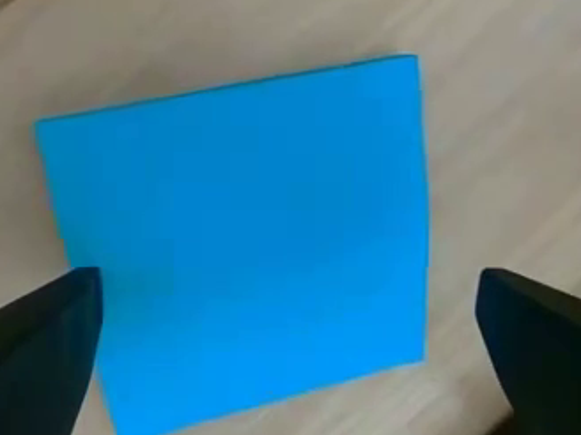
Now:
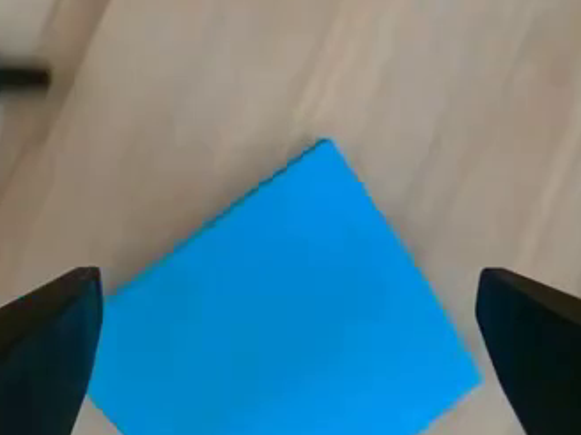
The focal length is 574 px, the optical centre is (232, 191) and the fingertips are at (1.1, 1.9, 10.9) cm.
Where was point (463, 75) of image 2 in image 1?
[547, 68]
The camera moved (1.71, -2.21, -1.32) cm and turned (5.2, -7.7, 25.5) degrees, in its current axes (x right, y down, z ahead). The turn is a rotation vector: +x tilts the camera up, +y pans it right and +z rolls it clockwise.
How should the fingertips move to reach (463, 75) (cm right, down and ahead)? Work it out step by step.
Match in image 1: (547, 68)
Lens distortion: small
Corrected for the turn = (547, 68) rotated by (-5.2, 7.7, -25.5) degrees = (563, -34)
Parallax in y = -34 - 75 = -109 px
Pixels from centre = -34 - 191 = -225 px
Depth = (focal length · move down - pixels from centre · move ahead) / parallax = (574 · (-2.21) - (-225) · (-1.32)) / (-109) = (-1268.54 - 297) / (-109) = -1565.54 / (-109) = 14.4 cm
Right of the camera = (x - centre x) · depth / focal length = (463 - 232) · 14.4 / 574 = 5.8 cm
Down from the camera = (y - centre y) · depth / focal length = (75 - 191) · 14.4 / 574 = -2.9 cm
Offset = (right, down, depth) - fingertips = (5.8, -2.9, 14.4) - (1.1, 1.9, 10.9) = (4.7, -4.8, 3.5) cm
Would closing now pinch that exact spot? no
